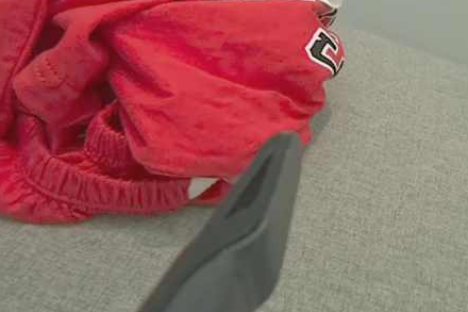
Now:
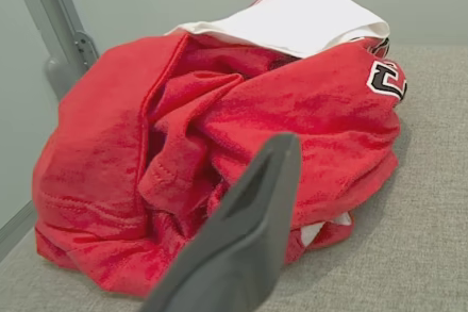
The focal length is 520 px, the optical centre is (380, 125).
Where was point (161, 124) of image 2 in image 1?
[62, 17]
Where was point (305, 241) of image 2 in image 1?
[192, 193]
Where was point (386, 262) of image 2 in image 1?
hidden
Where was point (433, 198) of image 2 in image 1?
[338, 185]
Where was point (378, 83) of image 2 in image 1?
[316, 51]
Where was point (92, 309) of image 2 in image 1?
out of view
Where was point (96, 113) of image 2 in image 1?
out of view
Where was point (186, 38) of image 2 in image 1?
out of view
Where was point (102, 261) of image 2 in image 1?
out of view
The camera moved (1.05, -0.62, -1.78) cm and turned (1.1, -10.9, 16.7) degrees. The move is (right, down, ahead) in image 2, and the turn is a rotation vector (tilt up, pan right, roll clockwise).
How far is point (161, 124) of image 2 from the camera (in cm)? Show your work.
Match in image 1: (62, 17)
Lens distortion: too large to triangulate
Estimated depth ≈ 25.1 cm
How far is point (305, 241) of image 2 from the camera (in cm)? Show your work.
Match in image 1: (192, 193)
Lens distortion: small
Without the rotation = (192, 193) rotated by (-1.1, 10.9, -16.7) degrees = (323, 235)
Disparity in x = 323 − 305 = 18 px
Pixels from centre = 323 − 380 = -57 px
Depth = (focal length × move right − pixels from centre × move ahead) ÷ disparity = (520 × 1.05 − (-57) × (-1.78)) ÷ 18 = (546 − 101.46) ÷ 18 = 444.54 ÷ 18 = 24.7 cm
